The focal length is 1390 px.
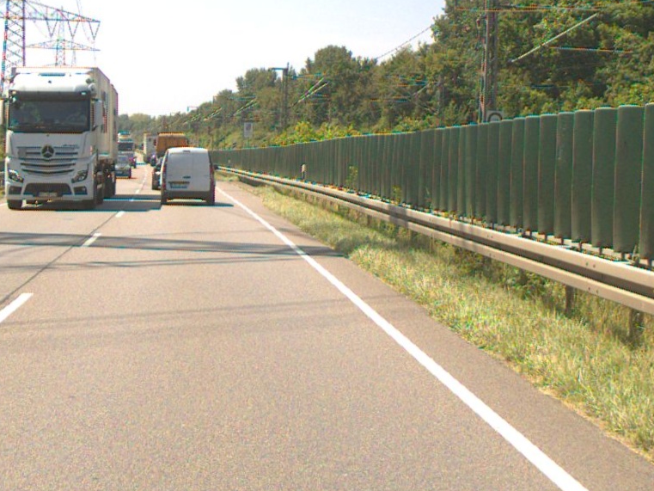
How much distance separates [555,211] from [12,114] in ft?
90.8

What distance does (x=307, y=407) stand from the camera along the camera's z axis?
881 centimetres

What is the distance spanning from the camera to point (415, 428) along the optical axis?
8.17m

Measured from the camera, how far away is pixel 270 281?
57.5 feet

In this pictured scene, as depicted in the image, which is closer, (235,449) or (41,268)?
(235,449)

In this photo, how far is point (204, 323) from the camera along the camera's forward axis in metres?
12.9

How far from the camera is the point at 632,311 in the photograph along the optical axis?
11591mm

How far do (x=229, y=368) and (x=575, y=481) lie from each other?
3.85 m

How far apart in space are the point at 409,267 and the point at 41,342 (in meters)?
7.41

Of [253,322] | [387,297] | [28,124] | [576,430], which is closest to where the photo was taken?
[576,430]

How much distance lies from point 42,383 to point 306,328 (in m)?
3.72

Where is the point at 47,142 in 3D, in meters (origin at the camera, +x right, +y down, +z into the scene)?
(-8.00, -2.79, 39.21)

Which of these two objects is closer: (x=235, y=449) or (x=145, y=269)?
(x=235, y=449)

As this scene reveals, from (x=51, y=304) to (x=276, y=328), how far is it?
2.84m

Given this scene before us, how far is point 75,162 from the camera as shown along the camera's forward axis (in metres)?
39.3

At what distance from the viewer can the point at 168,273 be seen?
718 inches

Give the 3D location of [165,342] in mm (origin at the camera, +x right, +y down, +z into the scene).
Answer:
(-1345, 769, 11571)

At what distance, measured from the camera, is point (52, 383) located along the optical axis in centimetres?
938

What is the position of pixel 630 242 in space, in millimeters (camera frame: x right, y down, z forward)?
(2555, -25, 11970)

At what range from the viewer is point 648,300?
10396 mm

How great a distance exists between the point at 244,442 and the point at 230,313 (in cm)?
623

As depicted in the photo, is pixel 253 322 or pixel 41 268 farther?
pixel 41 268

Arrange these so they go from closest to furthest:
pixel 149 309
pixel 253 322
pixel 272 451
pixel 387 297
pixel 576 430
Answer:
pixel 272 451
pixel 576 430
pixel 253 322
pixel 149 309
pixel 387 297
